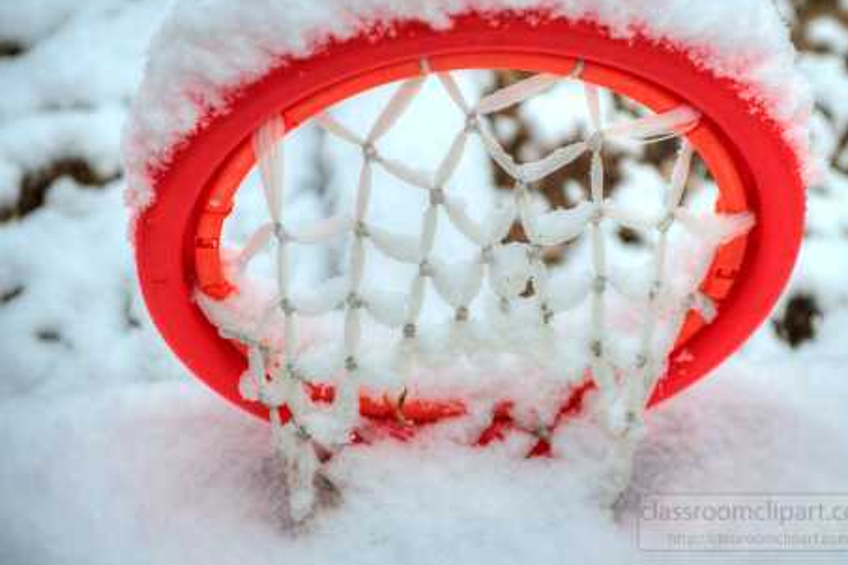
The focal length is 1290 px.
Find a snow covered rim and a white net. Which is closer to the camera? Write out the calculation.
Snow covered rim: pixel (478, 36), depth ≈ 69.1 cm
White net: pixel (468, 275), depth ≈ 78.7 cm
Depths: 69.1 < 78.7
Answer: snow covered rim
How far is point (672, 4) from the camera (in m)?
0.70
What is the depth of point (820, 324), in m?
1.11
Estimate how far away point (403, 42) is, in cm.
68.5
